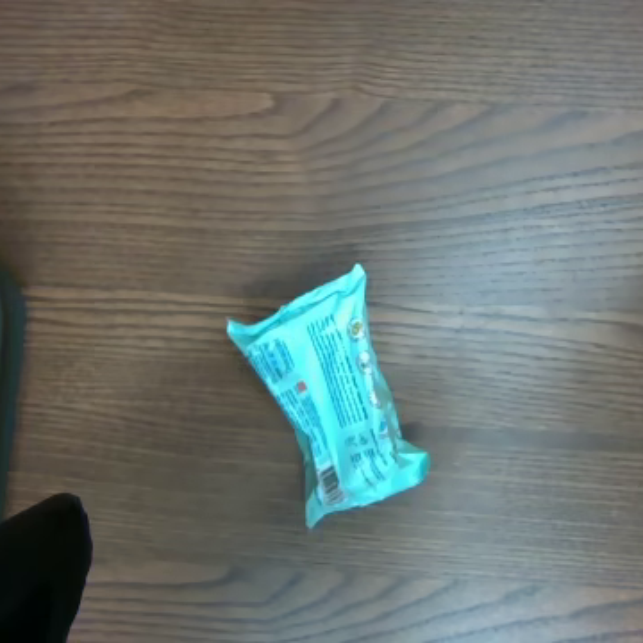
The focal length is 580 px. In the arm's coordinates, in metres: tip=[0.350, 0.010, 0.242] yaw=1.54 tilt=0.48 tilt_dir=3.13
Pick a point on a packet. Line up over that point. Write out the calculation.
Packet: at (329, 393)
Spot straight below the gripper: (384, 394)
Error right in the picture ≈ -0.030 m
Error up in the picture ≈ 0.000 m
Picture right, in the arm's axes = (cos(yaw), sin(yaw)) = (cos(1.54), sin(1.54)) = (0.031, 1.000)
Picture up, in the arm's axes = (-sin(yaw), cos(yaw)) = (-1.000, 0.031)
Move = error right · picture right + error up · picture up = -0.030 · (0.031, 1.000) + 0.000 · (-1.000, 0.031) = (-0.001, -0.030) m
Goal = tip + move = (0.350, 0.010) + (-0.001, -0.030) = (0.349, -0.020) m
Distance to move = √((-0.001)² + (-0.030)²) = 0.030 m
Lined up already (within 0.02 m)? 0.030 ≥ 0.02, so no
